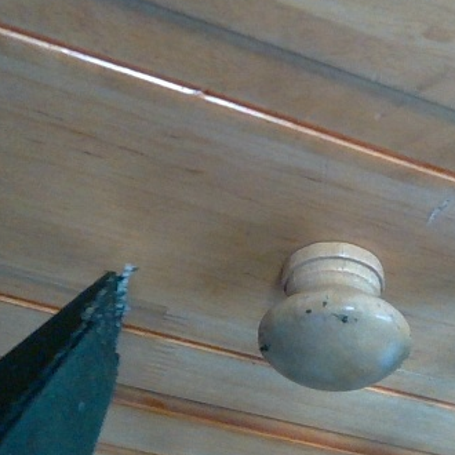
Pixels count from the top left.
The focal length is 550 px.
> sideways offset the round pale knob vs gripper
Looks like 0.002 m right.
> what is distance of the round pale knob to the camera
That's 0.086 m.
